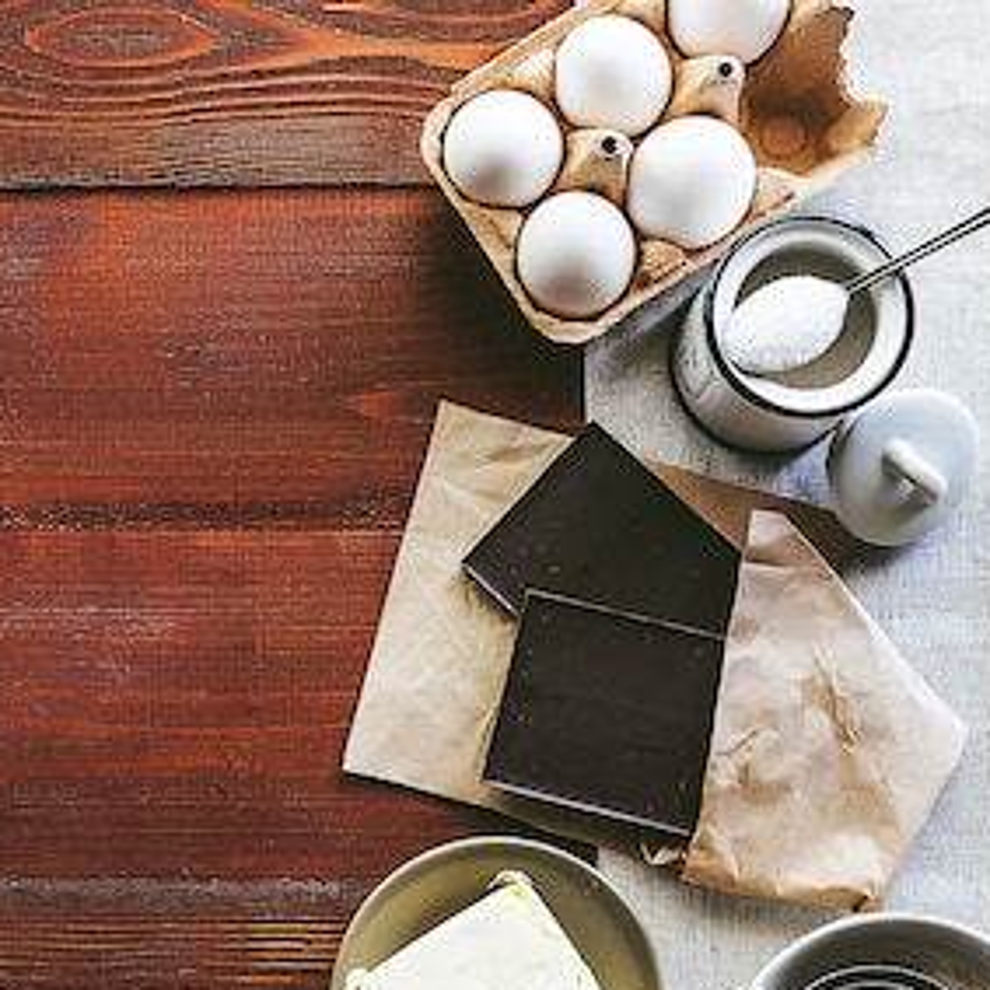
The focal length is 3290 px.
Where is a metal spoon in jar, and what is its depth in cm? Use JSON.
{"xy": [823, 302], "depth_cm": 112.8}
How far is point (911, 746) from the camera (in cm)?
115.8
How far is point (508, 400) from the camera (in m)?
1.192
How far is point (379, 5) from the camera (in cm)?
120.2
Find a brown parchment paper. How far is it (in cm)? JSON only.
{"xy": [477, 648], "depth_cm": 118.0}
